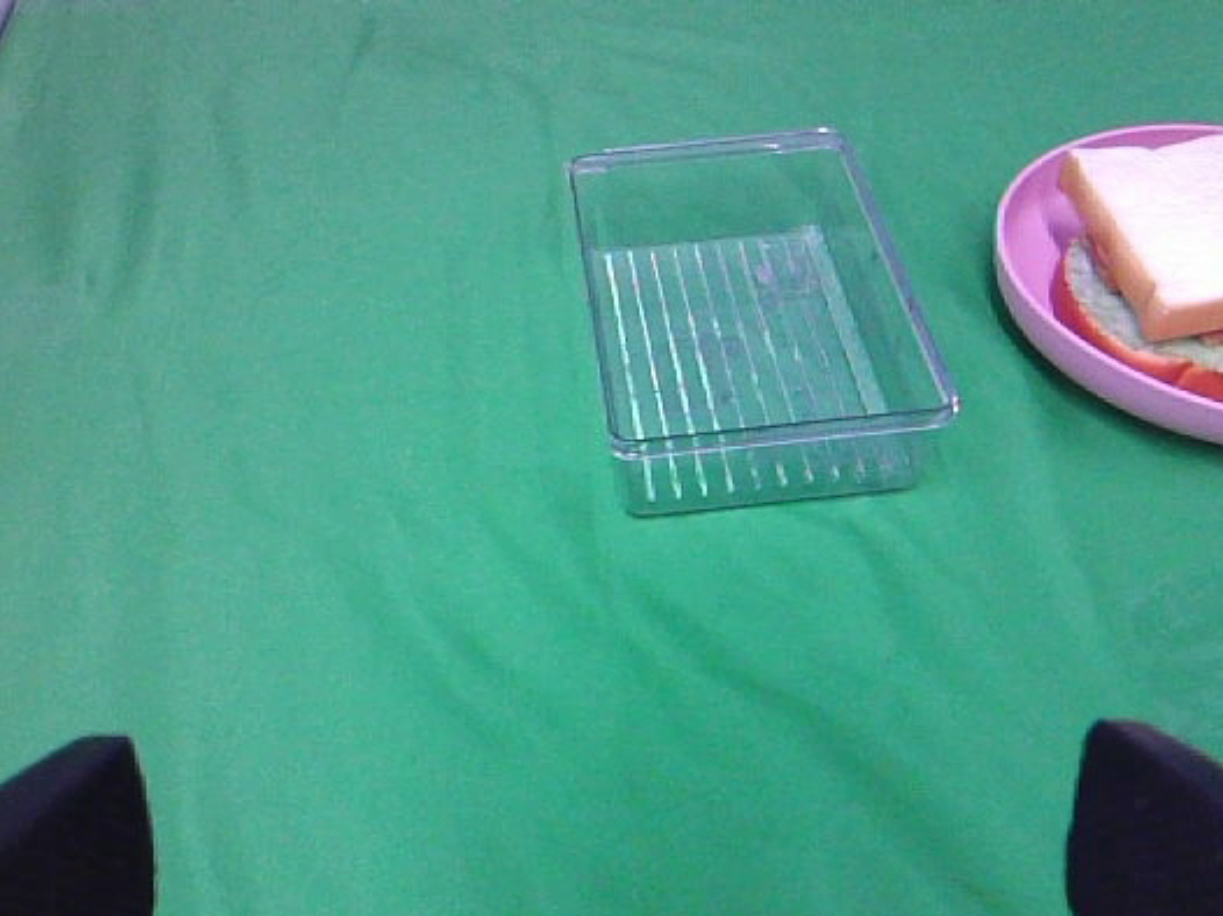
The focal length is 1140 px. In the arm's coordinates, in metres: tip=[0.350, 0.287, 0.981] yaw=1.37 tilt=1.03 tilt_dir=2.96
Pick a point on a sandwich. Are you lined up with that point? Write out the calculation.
Sandwich: at (1210, 273)
Going straight down, the gripper lands: below the image
Gap right in the image ≈ 0.241 m
Gap up in the image ≈ 0.314 m
Image right, in the arm's axes = (cos(yaw), sin(yaw)) = (cos(1.37), sin(1.37)) = (0.199, 0.980)
Image up, in the arm's axes = (-sin(yaw), cos(yaw)) = (-0.980, 0.199)
Move = gap right × image right + gap up × image up = 0.241 × (0.199, 0.980) + 0.314 × (-0.980, 0.199) = (-0.260, 0.299) m
Goal = tip + move = (0.350, 0.287) + (-0.260, 0.299) = (0.090, 0.586) m
Length of the move = √((-0.260)² + 0.299²) = 0.396 m
Lined up (within 0.02 m)? 0.396 ≥ 0.02, so no
